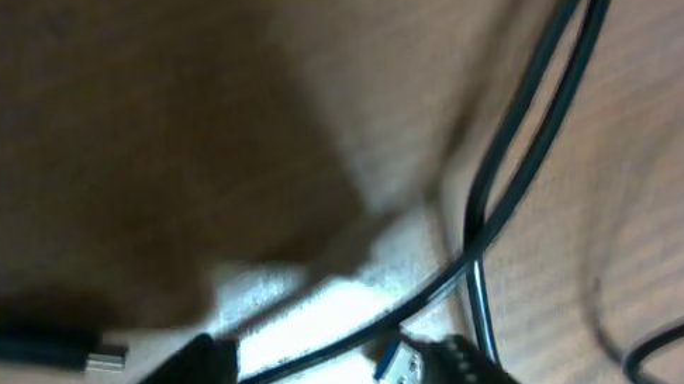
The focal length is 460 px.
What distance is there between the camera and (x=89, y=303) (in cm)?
9.7

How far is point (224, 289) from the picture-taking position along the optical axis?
105 millimetres

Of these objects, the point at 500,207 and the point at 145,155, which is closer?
the point at 145,155

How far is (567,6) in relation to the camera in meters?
0.113

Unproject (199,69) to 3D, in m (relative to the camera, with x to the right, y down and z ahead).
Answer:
(-0.029, -0.025, 0.092)

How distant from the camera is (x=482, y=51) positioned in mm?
110

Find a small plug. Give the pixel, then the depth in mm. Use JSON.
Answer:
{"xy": [397, 366], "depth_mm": 123}

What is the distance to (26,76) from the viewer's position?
3.28 inches

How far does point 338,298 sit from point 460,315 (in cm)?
3.7

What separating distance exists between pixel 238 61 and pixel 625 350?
0.496 feet

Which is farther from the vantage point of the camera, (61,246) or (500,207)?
(500,207)

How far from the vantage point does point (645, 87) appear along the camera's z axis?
0.417 feet

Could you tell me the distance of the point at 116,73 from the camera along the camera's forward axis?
88 millimetres

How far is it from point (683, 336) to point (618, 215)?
60mm

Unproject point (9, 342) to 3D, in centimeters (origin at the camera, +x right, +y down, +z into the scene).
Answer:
(-6.9, 3.1, 9.1)

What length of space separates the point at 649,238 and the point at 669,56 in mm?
54

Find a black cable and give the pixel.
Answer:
(549, 137)

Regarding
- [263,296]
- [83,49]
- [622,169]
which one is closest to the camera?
[83,49]

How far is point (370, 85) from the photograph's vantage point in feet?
0.340
